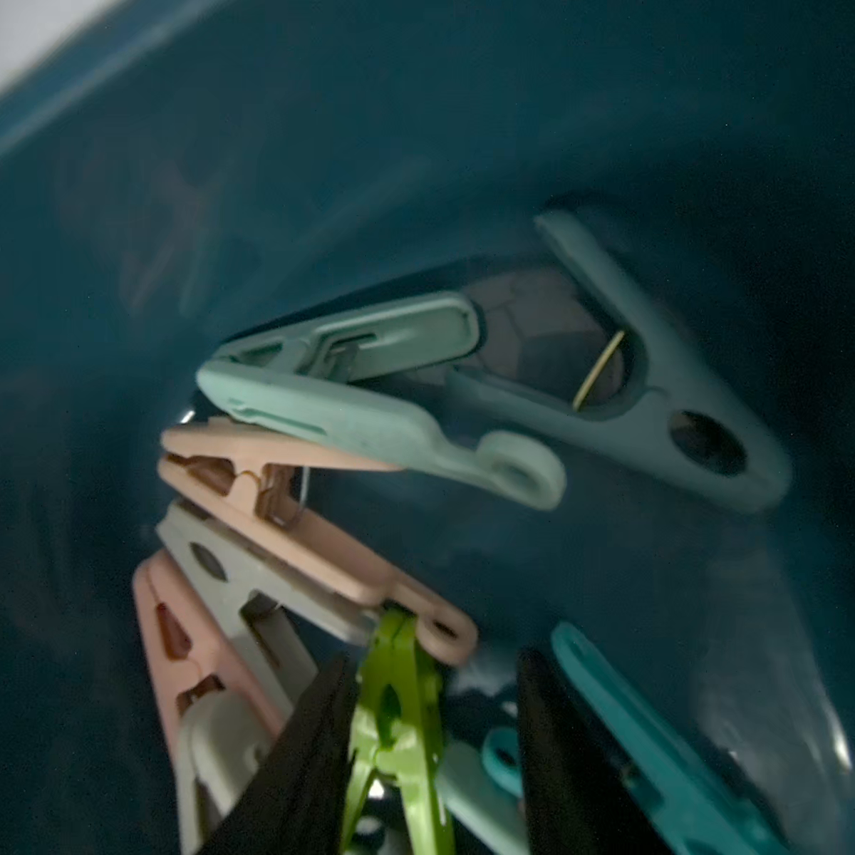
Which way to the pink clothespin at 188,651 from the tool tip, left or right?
The answer is left.

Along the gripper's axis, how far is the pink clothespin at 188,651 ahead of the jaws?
0.9 cm along the approach axis.

